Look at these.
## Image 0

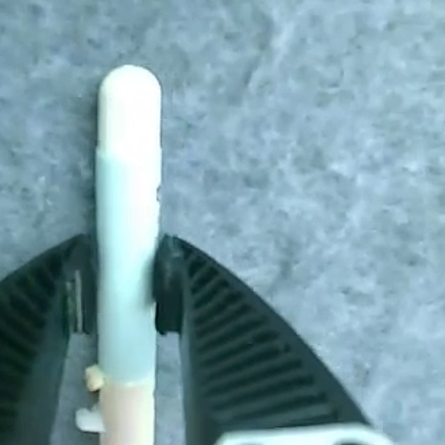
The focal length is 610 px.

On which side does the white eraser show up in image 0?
left
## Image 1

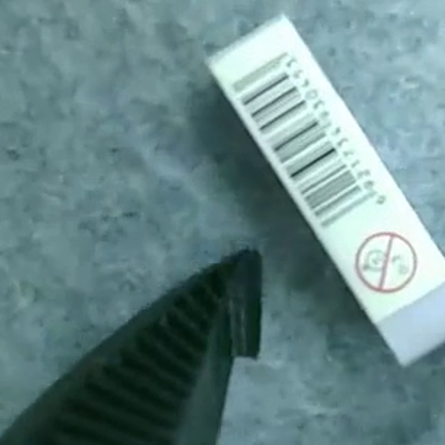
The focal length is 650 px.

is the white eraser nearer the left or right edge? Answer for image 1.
right
